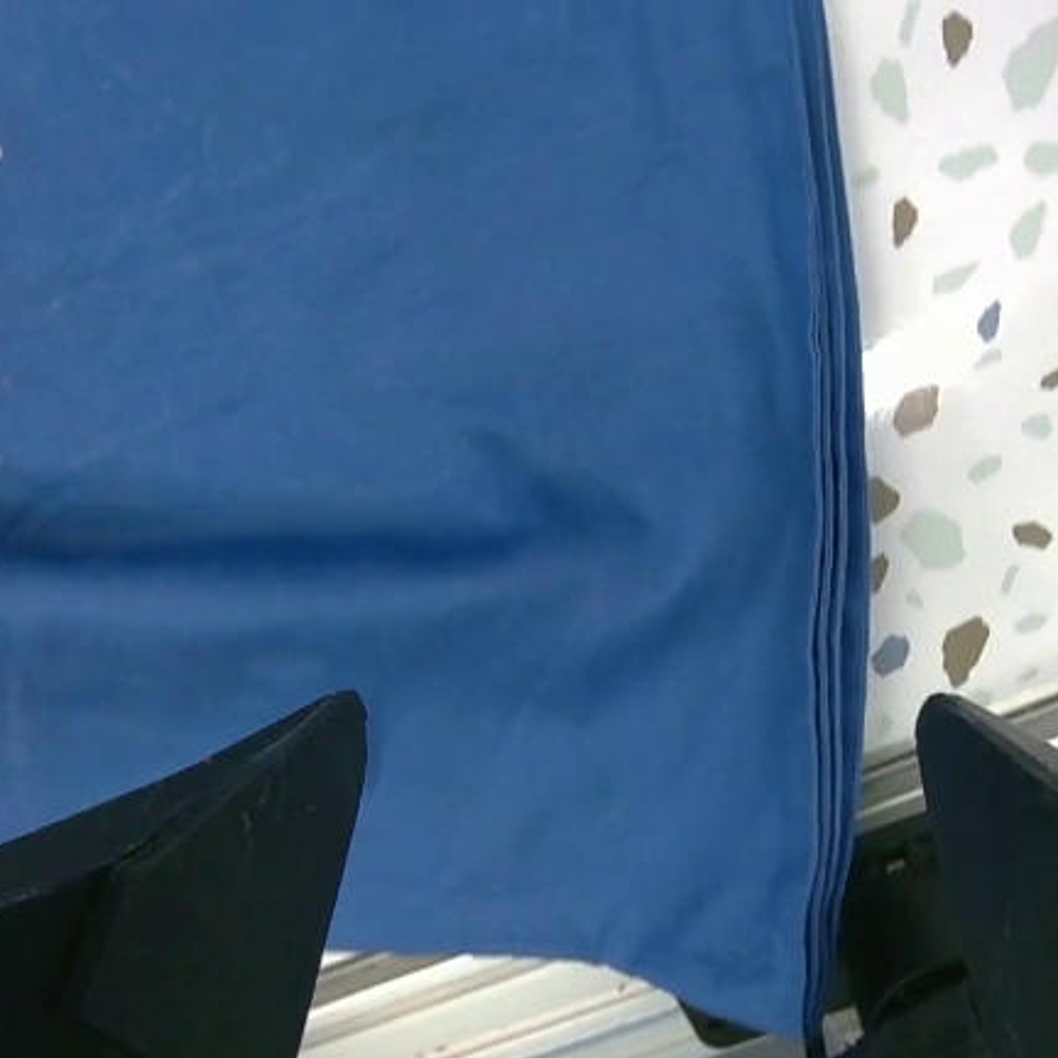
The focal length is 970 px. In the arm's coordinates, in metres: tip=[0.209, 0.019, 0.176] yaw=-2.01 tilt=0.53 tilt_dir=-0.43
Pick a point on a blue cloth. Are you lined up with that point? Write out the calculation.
Blue cloth: pixel (397, 353)
Going straight down, the gripper lands at: (647, 484)
Gap right in the image ~ -0.075 m
Gap up in the image ~ 0.041 m
Image right, in the arm's axes = (cos(yaw), sin(yaw)) = (cos(-2.01), sin(-2.01)) = (-0.425, -0.905)
Image up, in the arm's axes = (-sin(yaw), cos(yaw)) = (0.905, -0.425)
Move = gap right * image right + gap up * image up = -0.075 * (-0.425, -0.905) + 0.041 * (0.905, -0.425) = (0.069, 0.050) m
Goal = tip + move = (0.209, 0.019) + (0.069, 0.050) = (0.278, 0.069) m
Distance to move = sqrt(0.069**2 + 0.050**2) = 0.085 m
Lined up (within 0.02 m)? 0.085 >= 0.02, so no
